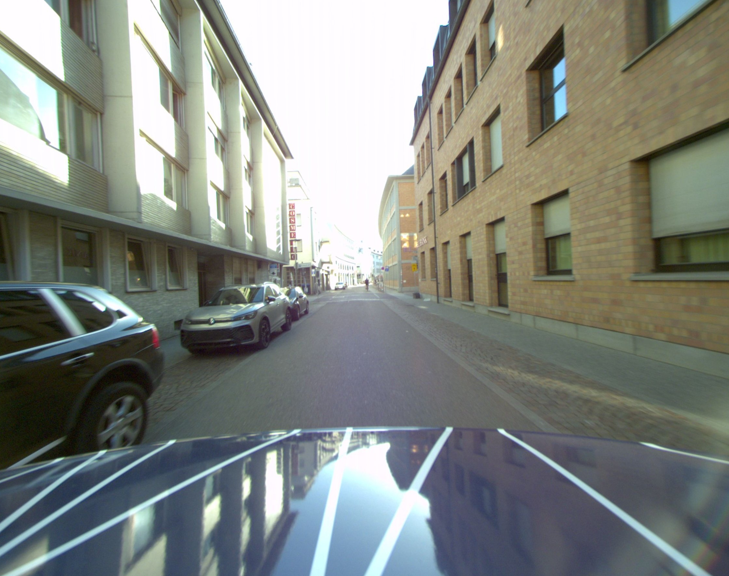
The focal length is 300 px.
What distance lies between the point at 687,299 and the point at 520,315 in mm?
4617

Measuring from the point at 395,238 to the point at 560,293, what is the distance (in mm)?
30413

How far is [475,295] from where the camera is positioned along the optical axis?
12.7 meters

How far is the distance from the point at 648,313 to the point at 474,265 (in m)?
7.54

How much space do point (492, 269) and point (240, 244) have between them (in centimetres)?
1115

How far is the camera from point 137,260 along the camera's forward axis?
10.0 m

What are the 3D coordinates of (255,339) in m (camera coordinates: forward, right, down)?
(6.59, -2.48, 1.15)

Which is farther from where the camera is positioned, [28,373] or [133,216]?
[133,216]

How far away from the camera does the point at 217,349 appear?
6425 millimetres

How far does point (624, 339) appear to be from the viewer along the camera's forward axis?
5.69 metres

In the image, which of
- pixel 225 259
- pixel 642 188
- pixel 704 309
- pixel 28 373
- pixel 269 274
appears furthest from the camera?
pixel 269 274

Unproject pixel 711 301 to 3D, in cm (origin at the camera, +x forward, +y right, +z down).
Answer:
(433, 477, 17)

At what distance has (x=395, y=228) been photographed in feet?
124

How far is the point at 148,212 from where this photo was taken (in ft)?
25.0

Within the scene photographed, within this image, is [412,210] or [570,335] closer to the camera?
[570,335]

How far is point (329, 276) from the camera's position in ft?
180

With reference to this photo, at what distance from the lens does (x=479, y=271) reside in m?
12.1

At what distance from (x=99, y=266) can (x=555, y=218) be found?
1125cm

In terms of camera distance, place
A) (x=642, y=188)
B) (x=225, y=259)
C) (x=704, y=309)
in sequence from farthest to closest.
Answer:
(x=225, y=259), (x=642, y=188), (x=704, y=309)

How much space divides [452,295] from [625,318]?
1010 cm

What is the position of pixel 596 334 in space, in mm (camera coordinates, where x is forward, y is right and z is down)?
(6358, 4756, 944)

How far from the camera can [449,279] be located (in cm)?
1737

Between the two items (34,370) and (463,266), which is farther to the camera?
(463,266)
